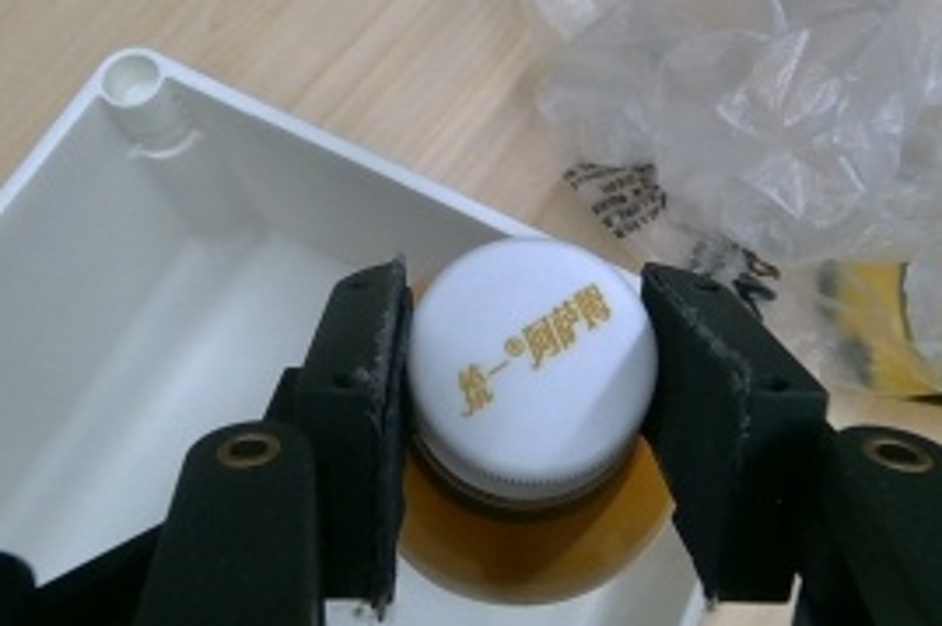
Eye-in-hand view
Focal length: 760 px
From where the picture was taken, the bottle is about 3.7 inches away.
The overall length of the bottle works out to 1.9 inches.
The real width of the bottle is roughly 1.0 inches.
